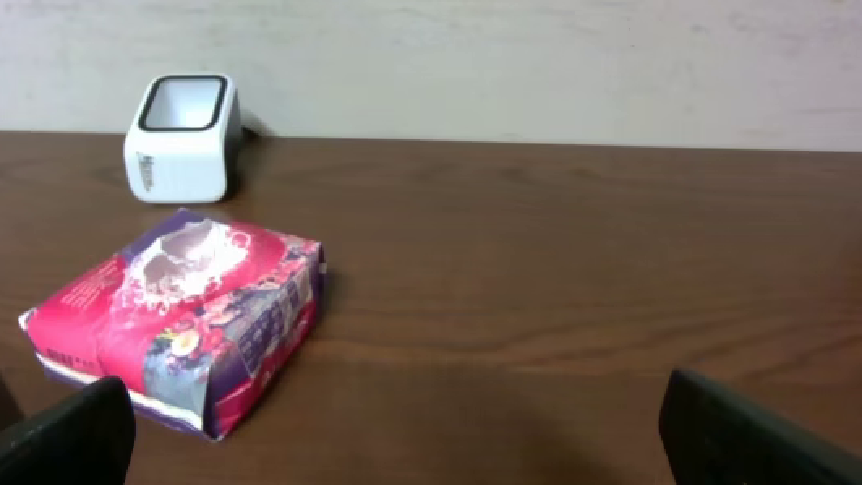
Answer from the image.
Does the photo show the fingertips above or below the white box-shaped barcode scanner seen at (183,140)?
Below.

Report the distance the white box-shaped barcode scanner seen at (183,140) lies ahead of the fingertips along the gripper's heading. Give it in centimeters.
Approximately 36.8 cm.

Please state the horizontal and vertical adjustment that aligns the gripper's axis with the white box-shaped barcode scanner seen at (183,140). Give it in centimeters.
Left: 17.8 cm / down: 4.3 cm.

